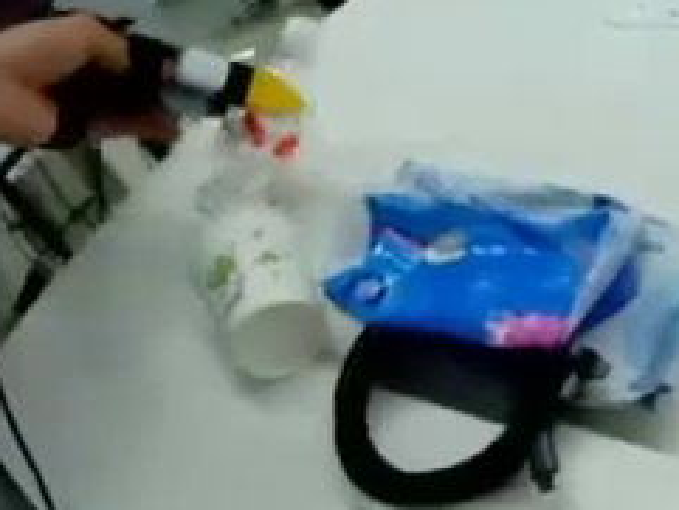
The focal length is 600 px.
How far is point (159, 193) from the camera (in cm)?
59.0
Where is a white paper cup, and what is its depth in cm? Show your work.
Location: (254, 280)
Opposite edges: (213, 308), (306, 275)
Size in the image = √((306 - 213)² + (308 - 275)²) = 99 px
Physical size ≈ 5.4 cm
Depth = focal length · physical size / size in the image = 600 · 5.4 / 99 = 32.7 cm
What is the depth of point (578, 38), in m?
0.490
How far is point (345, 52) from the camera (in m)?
0.671
